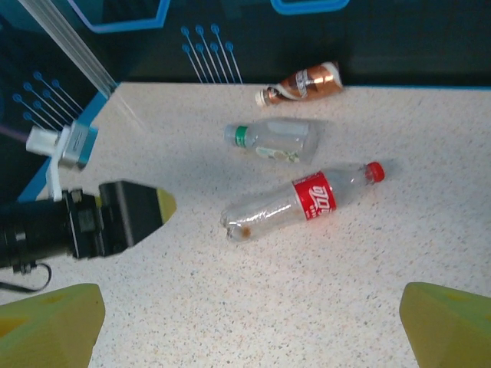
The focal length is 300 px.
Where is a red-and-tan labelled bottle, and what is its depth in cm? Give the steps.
Pixel: (316, 82)
Edge pixels: (256, 101), (339, 75)
Span in the image = √((339 - 256)² + (101 - 75)²) = 87 px
Real span ≈ 16.2 cm
Depth = focal length · real span / span in the image = 300 · 16.2 / 87 = 55.9 cm
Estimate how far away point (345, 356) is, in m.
0.354
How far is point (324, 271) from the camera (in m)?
0.413
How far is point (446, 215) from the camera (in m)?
0.404
